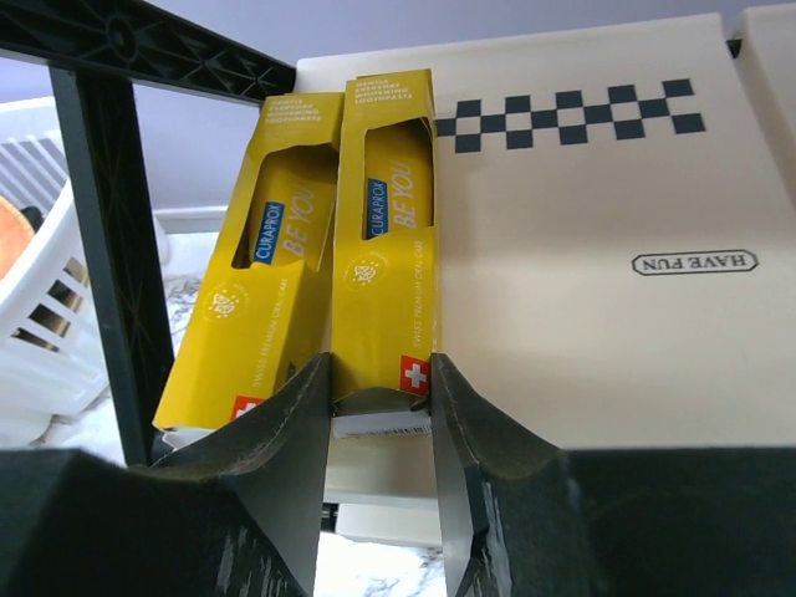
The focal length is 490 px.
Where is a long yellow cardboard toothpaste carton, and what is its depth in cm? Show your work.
Location: (386, 295)
Edge pixels: (335, 253), (435, 253)
Size in pixels = 435 − 335 = 100 px
True size ≈ 3.4 cm
Depth = focal length × true size ÷ size in pixels = 490 × 3.4 ÷ 100 = 16.7 cm
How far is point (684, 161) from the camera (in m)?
0.206
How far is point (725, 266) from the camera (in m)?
0.177
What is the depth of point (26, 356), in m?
0.385
